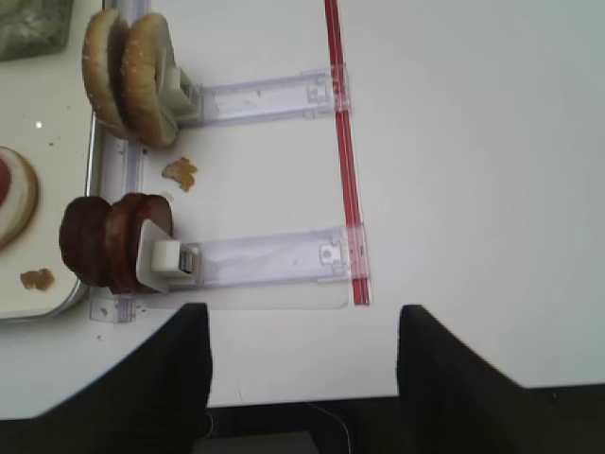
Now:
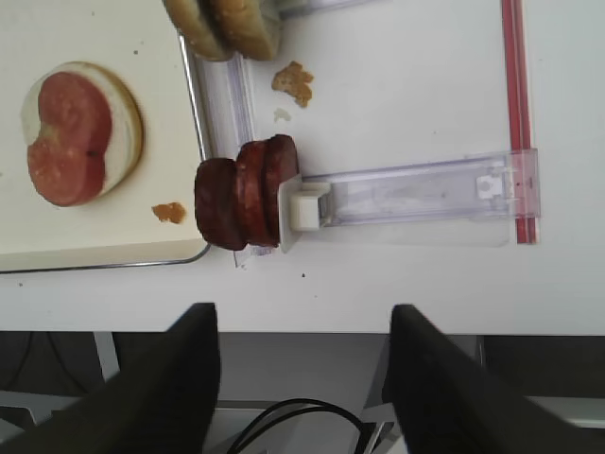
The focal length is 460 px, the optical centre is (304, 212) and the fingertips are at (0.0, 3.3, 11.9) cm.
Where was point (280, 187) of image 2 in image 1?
[145, 222]
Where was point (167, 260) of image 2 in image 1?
[20, 316]
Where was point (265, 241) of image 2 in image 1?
[124, 282]
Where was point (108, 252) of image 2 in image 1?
out of view
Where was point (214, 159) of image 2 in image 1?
[91, 196]
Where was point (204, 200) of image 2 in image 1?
[71, 219]
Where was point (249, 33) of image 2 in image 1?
[145, 107]
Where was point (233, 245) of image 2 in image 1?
[89, 275]
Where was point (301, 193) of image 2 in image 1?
[166, 240]
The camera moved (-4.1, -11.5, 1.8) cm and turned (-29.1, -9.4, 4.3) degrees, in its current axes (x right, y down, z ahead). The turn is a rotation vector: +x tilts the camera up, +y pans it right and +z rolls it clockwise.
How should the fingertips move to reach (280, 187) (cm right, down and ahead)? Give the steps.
Same point in image 1: (145, 222)
Lens distortion: small
Without the rotation = (145, 222) rotated by (29.1, 9.4, -4.3) degrees = (205, -15)
Shift in y = -15 − 187 = -202 px
Pixels from centre = -15 − 212 = -227 px
Depth = (focal length × move down − pixels from centre × move ahead) / shift = (460 × (-11.5) − (-227) × 1.8) / (-202) = (-5290 − (-408.6)) / (-202) = -4881.4 / (-202) = 24.2 cm
Right of the camera = (x − centre x) × depth / focal length = (280 − 304) × 24.2 / 460 = -1.3 cm
Down from the camera = (y − centre y) × depth / focal length = (187 − 212) × 24.2 / 460 = -1.3 cm
Offset = (right, down, depth) − fingertips = (-1.3, -1.3, 24.2) − (0.0, 3.3, 11.9) = (-1.3, -4.6, 12.3) cm
Between the fingers? no
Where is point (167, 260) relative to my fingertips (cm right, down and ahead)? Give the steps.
Same point in image 1: (20, 316)
Lens distortion: small
Without the rotation = (20, 316) rotated by (29.1, 9.4, -4.3) degrees = (114, 95)
Shift in y = 95 − 260 = -165 px
Pixels from centre = 95 − 212 = -117 px
Depth = (focal length × move down − pixels from centre × move ahead) / shift = (460 × (-11.5) − (-117) × 1.8) / (-165) = (-5290 − (-210.6)) / (-165) = -5079.4 / (-165) = 30.8 cm
Right of the camera = (x − centre x) × depth / focal length = (167 − 304) × 30.8 / 460 = -9.2 cm
Down from the camera = (y − centre y) × depth / focal length = (260 − 212) × 30.8 / 460 = 3.2 cm
Offset = (right, down, depth) − fingertips = (-9.2, 3.2, 30.8) − (0.0, 3.3, 11.9) = (-9.2, -0.1, 18.9) cm
Between the fingers? no
